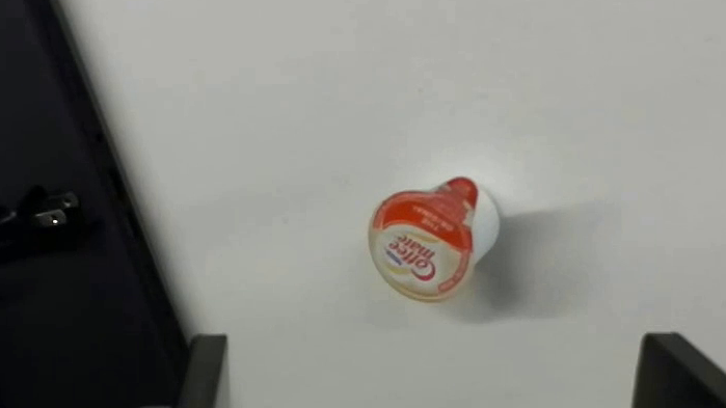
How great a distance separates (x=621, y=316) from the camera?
235mm

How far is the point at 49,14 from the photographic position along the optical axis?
31.9 cm

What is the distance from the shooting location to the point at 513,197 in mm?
242

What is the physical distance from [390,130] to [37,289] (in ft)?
0.70

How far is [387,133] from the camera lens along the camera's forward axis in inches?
10.24

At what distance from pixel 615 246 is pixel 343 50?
0.11 m

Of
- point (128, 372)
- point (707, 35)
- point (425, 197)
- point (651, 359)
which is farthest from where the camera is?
point (128, 372)

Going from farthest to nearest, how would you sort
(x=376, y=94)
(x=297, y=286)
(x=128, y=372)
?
(x=128, y=372) > (x=297, y=286) > (x=376, y=94)

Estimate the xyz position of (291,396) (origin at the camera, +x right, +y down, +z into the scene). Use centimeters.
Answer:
(-3.1, 8.3, 32.4)

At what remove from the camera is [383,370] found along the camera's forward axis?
11.47 inches

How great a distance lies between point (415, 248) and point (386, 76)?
0.198 feet

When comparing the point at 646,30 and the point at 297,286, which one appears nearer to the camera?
the point at 646,30

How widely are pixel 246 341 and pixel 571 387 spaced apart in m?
0.14

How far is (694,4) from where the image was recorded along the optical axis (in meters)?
0.20

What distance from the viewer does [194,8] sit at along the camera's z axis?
290 mm

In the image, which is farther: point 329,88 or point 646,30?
point 329,88

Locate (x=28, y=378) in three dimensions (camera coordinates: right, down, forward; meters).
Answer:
(-0.185, 0.096, 0.402)

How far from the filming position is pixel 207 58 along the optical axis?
0.29 m

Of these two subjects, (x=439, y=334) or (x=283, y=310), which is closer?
(x=439, y=334)

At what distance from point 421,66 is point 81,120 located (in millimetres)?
155

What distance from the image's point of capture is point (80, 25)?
326 millimetres

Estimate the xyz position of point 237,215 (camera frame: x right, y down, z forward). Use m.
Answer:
(-0.052, 0.005, 0.309)

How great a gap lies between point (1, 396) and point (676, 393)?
0.40 meters
